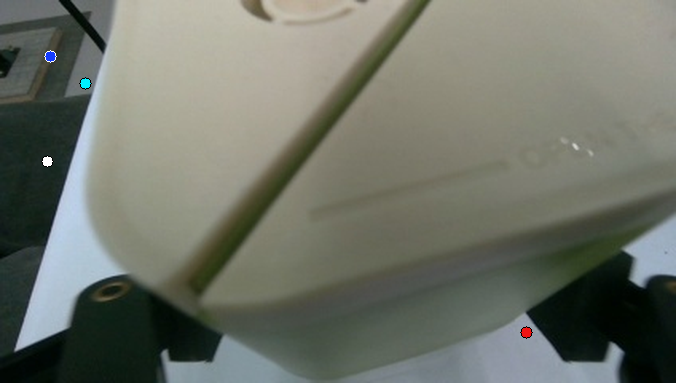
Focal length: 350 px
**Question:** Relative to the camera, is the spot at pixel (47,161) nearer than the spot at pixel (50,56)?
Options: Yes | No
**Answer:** Yes

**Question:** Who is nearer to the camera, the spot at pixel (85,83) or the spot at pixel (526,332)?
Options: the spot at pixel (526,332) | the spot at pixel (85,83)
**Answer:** the spot at pixel (526,332)

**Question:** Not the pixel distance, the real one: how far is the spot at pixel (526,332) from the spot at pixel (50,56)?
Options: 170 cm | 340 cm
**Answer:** 170 cm

